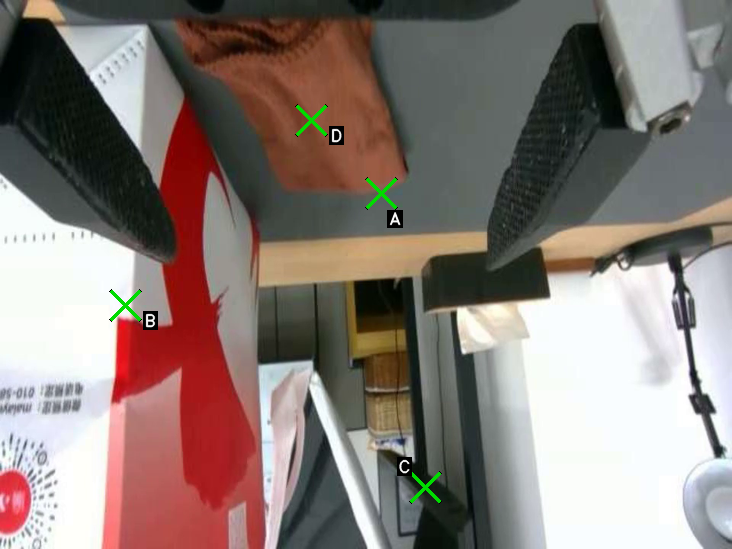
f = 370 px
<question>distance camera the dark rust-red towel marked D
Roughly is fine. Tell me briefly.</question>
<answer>About 25cm from the camera.</answer>
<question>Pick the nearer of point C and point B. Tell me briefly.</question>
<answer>It's point B.</answer>
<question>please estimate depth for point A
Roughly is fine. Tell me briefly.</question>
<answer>It's roughly 45cm from the lens.</answer>
